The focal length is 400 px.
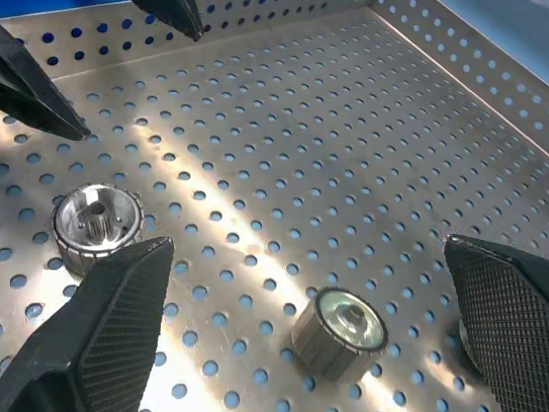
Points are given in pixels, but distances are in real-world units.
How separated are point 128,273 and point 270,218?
0.159m

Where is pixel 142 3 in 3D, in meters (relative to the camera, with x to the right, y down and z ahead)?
(-0.061, -0.094, 0.181)

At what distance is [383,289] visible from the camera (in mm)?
227

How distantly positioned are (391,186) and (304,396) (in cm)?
15.4

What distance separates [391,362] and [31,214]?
19.6 centimetres

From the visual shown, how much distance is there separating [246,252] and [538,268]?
154 millimetres

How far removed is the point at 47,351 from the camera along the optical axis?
0.058 metres

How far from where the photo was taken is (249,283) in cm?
20.4

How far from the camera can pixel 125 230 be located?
174mm

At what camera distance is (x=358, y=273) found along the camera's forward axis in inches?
8.96

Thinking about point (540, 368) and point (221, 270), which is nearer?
point (540, 368)

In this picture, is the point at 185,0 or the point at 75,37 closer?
the point at 185,0

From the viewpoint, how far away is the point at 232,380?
0.176 metres

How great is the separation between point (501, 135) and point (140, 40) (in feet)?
1.011

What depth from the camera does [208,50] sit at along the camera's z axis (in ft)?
0.994

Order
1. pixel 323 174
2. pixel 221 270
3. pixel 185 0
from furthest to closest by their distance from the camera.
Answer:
pixel 323 174 → pixel 221 270 → pixel 185 0

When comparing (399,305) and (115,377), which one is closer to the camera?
(115,377)

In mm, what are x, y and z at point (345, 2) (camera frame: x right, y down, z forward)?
(69, -198, 385)

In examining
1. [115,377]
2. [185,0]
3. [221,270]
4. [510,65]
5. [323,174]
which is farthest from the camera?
[510,65]

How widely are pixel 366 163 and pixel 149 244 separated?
0.712ft

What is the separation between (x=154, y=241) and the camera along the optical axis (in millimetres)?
95

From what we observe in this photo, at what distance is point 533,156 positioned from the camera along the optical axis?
1.134 ft

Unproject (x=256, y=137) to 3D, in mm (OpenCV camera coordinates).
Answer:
(-12, -46, 265)
